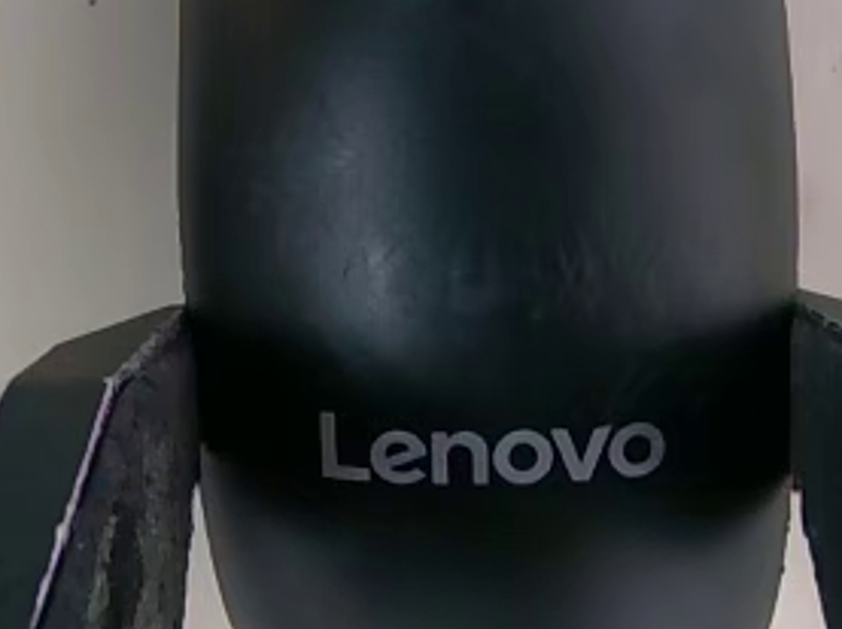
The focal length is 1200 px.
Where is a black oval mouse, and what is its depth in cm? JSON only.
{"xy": [484, 116], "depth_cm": 8.9}
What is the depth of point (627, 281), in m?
0.088
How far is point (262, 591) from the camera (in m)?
0.096
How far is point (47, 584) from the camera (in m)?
0.060
